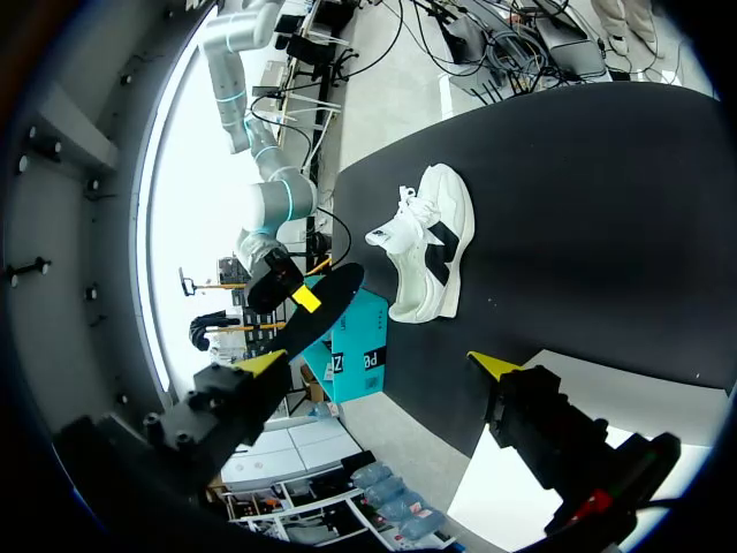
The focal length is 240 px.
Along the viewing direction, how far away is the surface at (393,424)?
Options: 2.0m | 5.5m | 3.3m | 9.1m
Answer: 2.0m
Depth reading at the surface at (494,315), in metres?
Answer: 0.4m.
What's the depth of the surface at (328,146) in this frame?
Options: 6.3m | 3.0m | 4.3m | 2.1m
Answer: 3.0m
